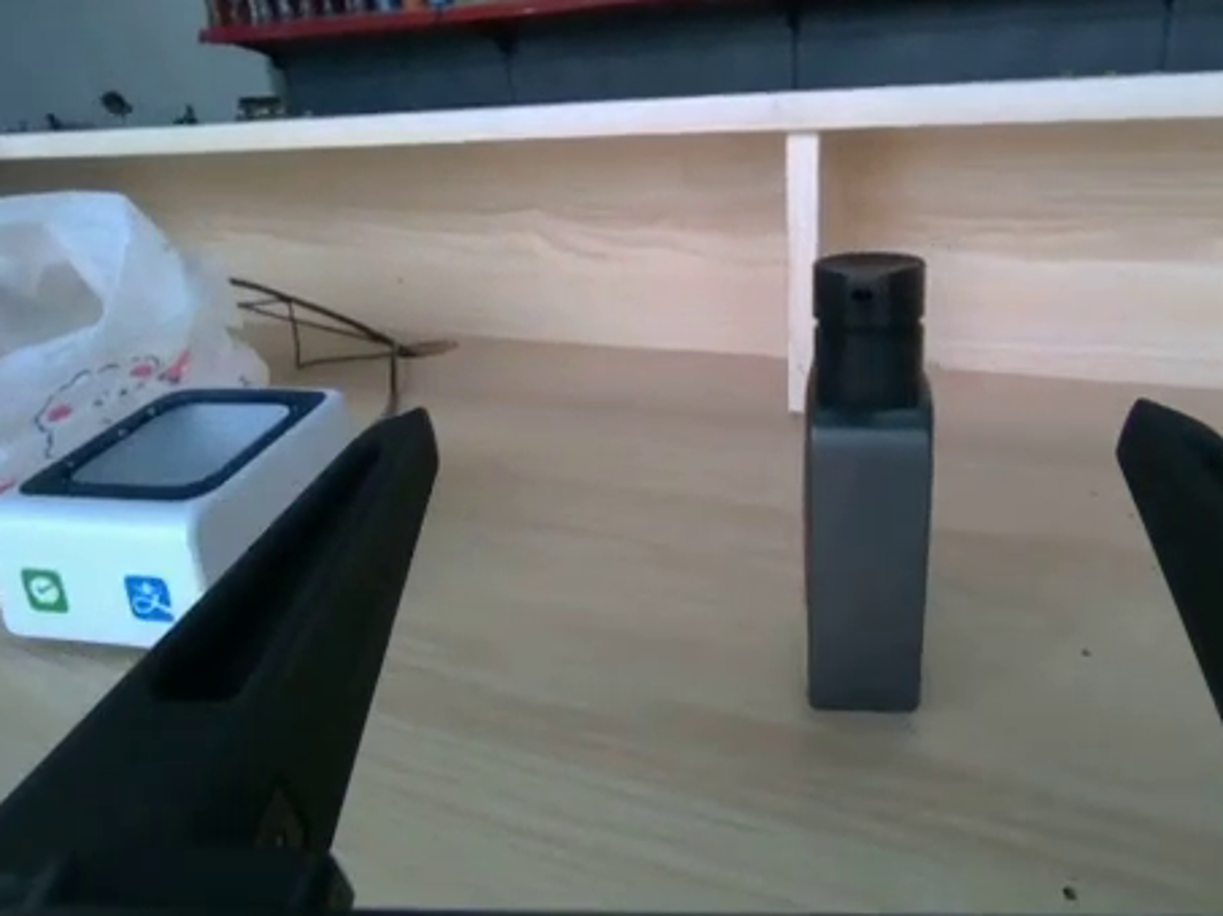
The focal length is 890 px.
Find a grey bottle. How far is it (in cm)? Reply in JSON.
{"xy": [867, 485], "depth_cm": 24.1}
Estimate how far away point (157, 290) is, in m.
0.503
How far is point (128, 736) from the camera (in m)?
0.070
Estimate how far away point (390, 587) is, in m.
0.103
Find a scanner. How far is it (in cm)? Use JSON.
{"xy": [171, 512], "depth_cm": 30.6}
